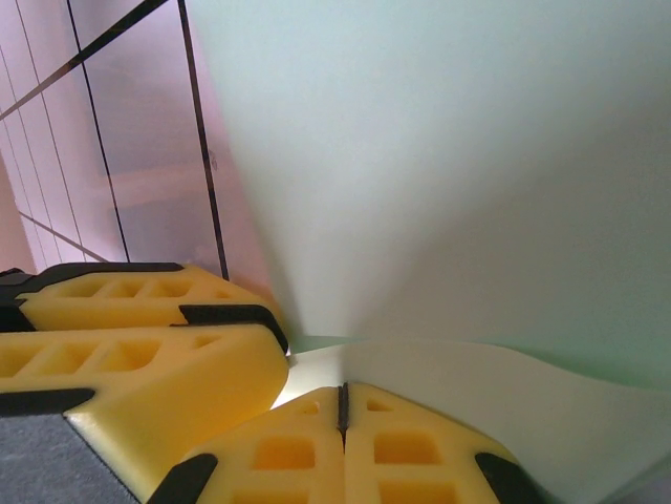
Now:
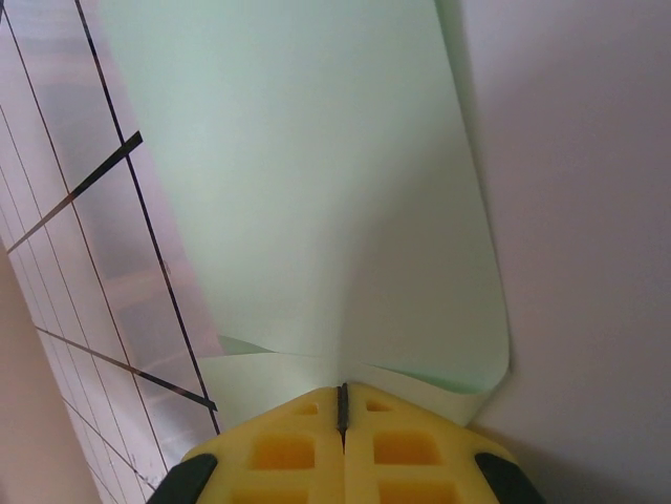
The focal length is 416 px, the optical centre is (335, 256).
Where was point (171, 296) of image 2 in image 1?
[210, 200]
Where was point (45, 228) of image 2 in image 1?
[42, 96]
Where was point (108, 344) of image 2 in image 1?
[107, 246]
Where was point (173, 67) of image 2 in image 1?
out of view
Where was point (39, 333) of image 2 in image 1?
[23, 219]
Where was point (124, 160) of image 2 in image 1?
[171, 3]
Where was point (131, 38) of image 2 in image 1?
out of view
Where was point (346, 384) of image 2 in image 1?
on the gripper
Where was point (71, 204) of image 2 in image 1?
[82, 65]
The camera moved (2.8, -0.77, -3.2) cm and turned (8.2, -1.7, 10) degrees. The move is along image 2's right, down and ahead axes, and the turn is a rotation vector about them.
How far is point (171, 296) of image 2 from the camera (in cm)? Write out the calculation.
Match in image 1: (210, 200)
Lens distortion: small
Corrected for the turn = (210, 200) rotated by (-8.2, 1.7, -10) degrees = (221, 281)
Disparity in x = 221 − 171 = 50 px
Pixels from centre = 221 − 335 = -114 px
Depth = (focal length × move right − pixels from centre × move ahead) / disparity = (416 × 2.8 − (-114) × (-3.2)) / 50 = (1164.8 − 364.8) / 50 = 800 / 50 = 16.0 cm
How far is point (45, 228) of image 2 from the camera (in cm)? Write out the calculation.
Match in image 1: (42, 96)
Lens distortion: small
Corrected for the turn = (42, 96) rotated by (-8.2, 1.7, -10) degrees = (53, 212)
Disparity in y = 212 − 228 = -16 px
Pixels from centre = 212 − 256 = -44 px
Depth = (focal length × move down − pixels from centre × move ahead) / disparity = (416 × (-0.77) − (-44) × (-3.2)) / (-16) = (-320.32 − 140.8) / (-16) = -461.12 / (-16) = 28.8 cm
